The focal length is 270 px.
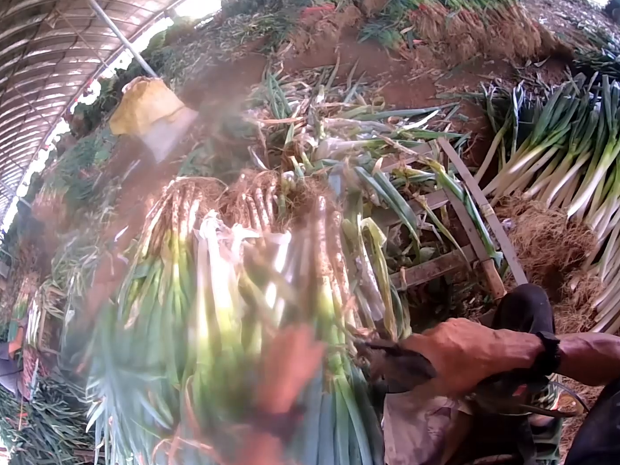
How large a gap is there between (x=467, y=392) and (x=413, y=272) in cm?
34.6

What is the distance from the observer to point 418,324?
77.8 centimetres

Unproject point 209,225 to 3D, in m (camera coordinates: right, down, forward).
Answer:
(-0.236, -0.017, 0.612)

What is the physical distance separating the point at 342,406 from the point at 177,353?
0.33 metres

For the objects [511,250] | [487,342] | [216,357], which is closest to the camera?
[487,342]

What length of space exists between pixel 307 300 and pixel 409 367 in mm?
295

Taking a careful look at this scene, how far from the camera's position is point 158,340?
1.494 ft

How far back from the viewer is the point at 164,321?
0.48 metres

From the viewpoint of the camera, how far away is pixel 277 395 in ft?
1.05

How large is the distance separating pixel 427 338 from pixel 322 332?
0.776ft

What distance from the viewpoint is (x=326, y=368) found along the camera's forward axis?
1.433ft

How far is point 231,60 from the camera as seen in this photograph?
2381mm

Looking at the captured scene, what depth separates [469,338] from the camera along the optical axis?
0.852 ft

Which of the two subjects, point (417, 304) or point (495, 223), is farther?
point (417, 304)

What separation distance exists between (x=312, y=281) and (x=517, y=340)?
409mm

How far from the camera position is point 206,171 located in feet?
3.96

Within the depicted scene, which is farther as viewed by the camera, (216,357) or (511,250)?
(511,250)

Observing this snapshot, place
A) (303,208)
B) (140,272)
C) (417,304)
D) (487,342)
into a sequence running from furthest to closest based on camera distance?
1. (417,304)
2. (303,208)
3. (140,272)
4. (487,342)

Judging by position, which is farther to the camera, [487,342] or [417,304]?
[417,304]

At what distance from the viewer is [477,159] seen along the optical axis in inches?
34.67

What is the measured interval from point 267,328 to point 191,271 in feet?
0.74

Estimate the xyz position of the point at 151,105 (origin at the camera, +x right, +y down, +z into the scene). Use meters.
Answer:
(-1.037, -0.847, 1.434)

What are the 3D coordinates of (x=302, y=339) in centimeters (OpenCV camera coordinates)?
(-1.0, 15.6, 37.7)
